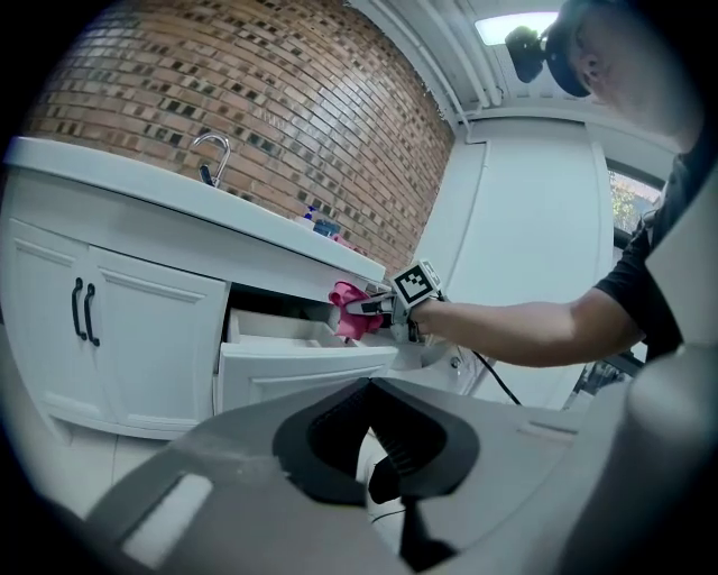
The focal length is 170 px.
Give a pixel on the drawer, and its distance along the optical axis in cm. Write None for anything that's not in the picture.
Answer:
column 302, row 365, 18.5 cm
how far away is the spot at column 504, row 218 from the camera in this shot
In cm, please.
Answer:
94.8
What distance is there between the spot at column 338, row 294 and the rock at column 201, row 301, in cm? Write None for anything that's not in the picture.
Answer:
None
